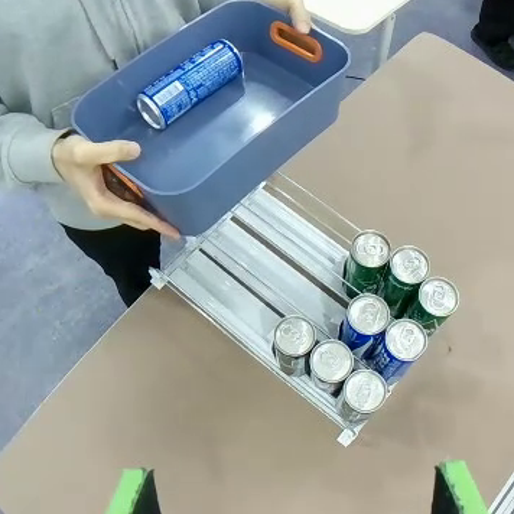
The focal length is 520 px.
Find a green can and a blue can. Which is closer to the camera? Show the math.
Green can: pixel (370, 251), depth ≈ 64.0 cm
Blue can: pixel (202, 74), depth ≈ 55.9 cm
Compare the depths: 55.9 < 64.0
Closer to the camera: blue can
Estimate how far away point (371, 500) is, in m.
0.68
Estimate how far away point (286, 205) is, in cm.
81.9
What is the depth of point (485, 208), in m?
0.83
